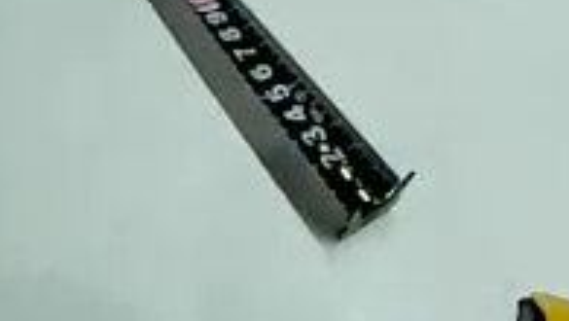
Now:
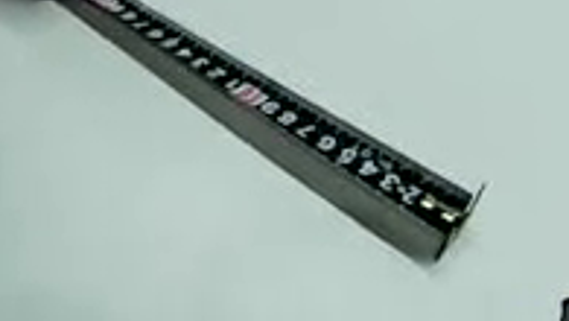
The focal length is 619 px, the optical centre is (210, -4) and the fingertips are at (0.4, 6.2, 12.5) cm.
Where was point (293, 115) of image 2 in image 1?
[237, 32]
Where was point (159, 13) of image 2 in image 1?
out of view
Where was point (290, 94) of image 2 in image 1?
[242, 9]
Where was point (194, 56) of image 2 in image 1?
out of view
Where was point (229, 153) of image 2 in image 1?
[162, 57]
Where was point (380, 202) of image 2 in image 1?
[295, 157]
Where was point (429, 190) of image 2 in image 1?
[353, 159]
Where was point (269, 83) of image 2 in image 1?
out of view
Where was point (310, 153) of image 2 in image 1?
[239, 79]
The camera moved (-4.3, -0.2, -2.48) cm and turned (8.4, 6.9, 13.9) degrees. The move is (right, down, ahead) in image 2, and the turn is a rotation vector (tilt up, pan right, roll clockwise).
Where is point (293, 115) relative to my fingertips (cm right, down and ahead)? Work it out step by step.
Match in image 1: (237, 32)
Lens distortion: small
With the camera's turn undone = (237, 32) rotated by (-8.4, -6.9, -13.9) degrees = (182, 125)
Shift in x = 182 − 293 = -111 px
Pixels from centre = 182 − 210 = -28 px
Depth = (focal length × move right − pixels from centre × move ahead) ÷ shift = (619 × (-4.3) − (-28) × (-2.48)) ÷ (-111) = (-2661.7 − 69.44) ÷ (-111) = -2731.14 ÷ (-111) = 24.6 cm
Right of the camera = (x − centre x) × depth ÷ focal length = (293 − 210) × 24.6 ÷ 619 = 3.3 cm
Down from the camera = (y − centre y) × depth ÷ focal length = (115 − (-4)) × 24.6 ÷ 619 = 4.7 cm
From the fingertips = (right, down, depth) − fingertips = (3.3, 4.7, 24.6) − (0.4, 6.2, 12.5) = (2.9, -1.5, 12.1) cm
Between the fingers? no
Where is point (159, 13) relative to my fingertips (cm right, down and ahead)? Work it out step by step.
Match in image 1: out of view, so can't triangulate
Depth by eye ≈ 30.3 cm
Right of the camera = (x − centre x) × depth ÷ focal length = (159 − 210) × 30.3 ÷ 619 = -2.5 cm
Down from the camera = (y − centre y) × depth ÷ focal length = (13 − (-4)) × 30.3 ÷ 619 = 0.8 cm
From the fingertips = (right, down, depth) − fingertips = (-2.5, 0.8, 30.3) − (0.4, 6.2, 12.5) = (-2.9, -5.4, 17.8) cm
Between the fingers? no
